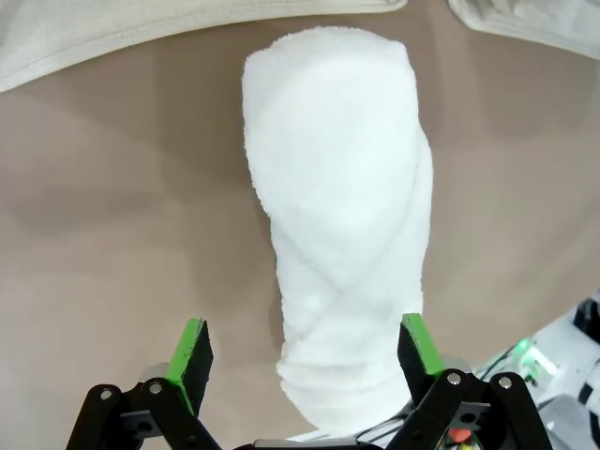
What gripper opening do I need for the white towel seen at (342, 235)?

7.4 cm.

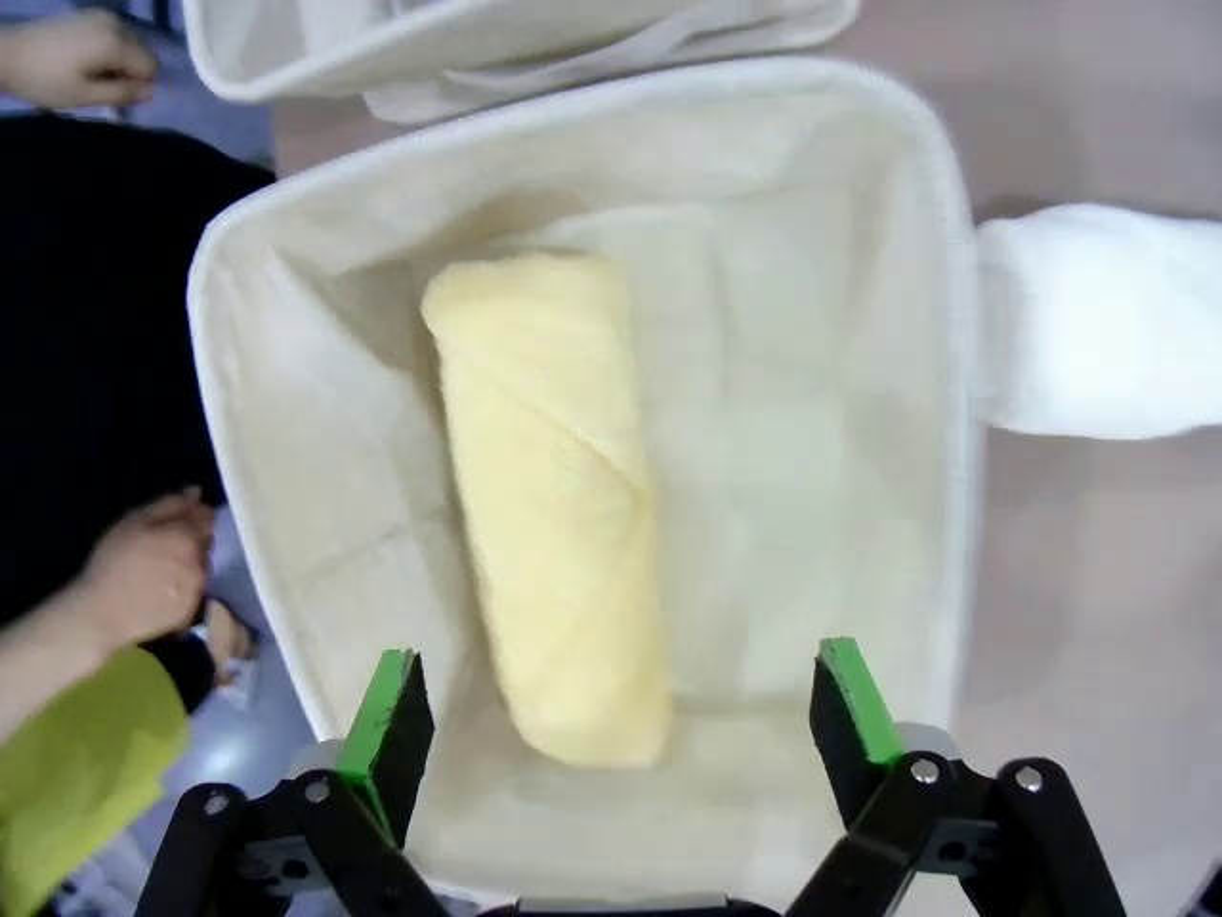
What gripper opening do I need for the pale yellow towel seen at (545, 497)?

7.7 cm.

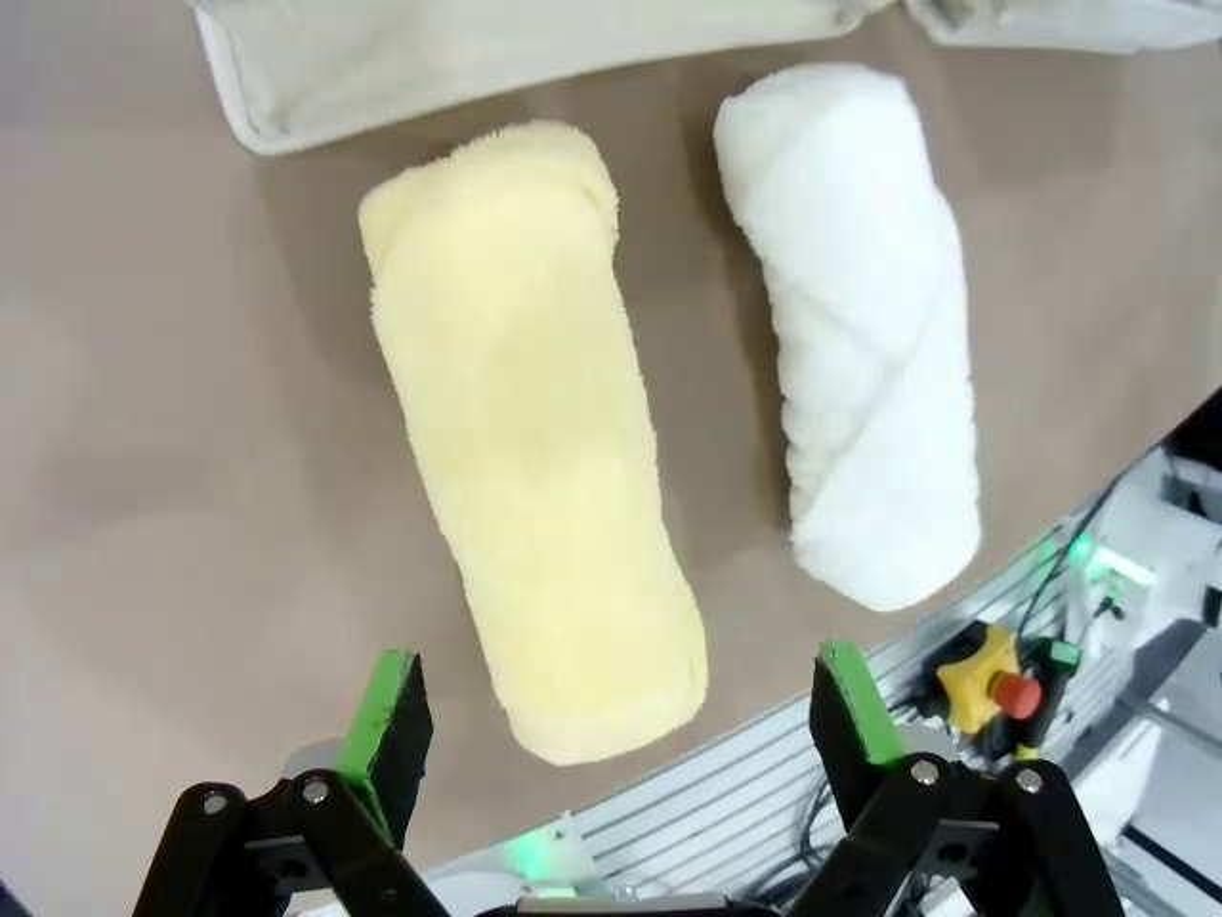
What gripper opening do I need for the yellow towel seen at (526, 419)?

7.5 cm.

